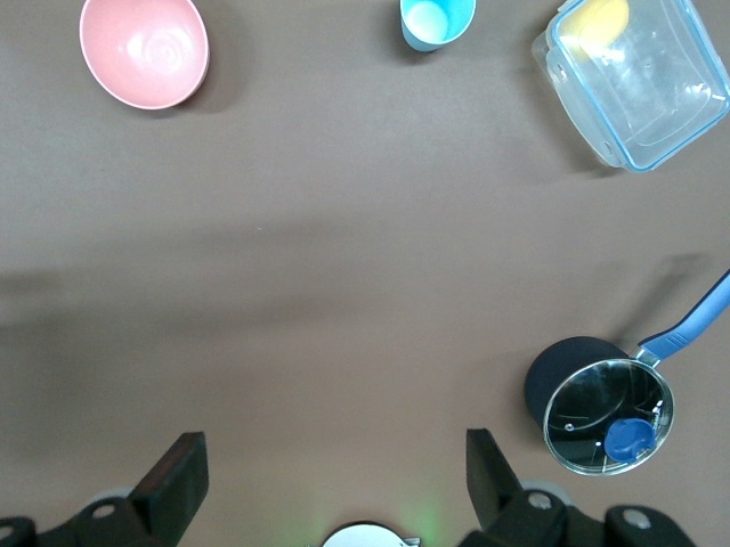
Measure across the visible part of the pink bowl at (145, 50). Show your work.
True size: about 13.2 cm
Opposite edges: (83, 54), (208, 54)
Size in pixels = 208 - 83 = 125 px
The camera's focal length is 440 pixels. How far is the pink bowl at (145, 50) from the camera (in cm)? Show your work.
Depth = focal length * true size / size in pixels = 440 * 13.2 / 125 = 46.5 cm
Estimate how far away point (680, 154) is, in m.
0.56
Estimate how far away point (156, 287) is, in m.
0.60
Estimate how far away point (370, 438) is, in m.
0.66
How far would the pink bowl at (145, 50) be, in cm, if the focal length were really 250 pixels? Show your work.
Depth = focal length * true size / size in pixels = 250 * 13.2 / 125 = 26.4 cm
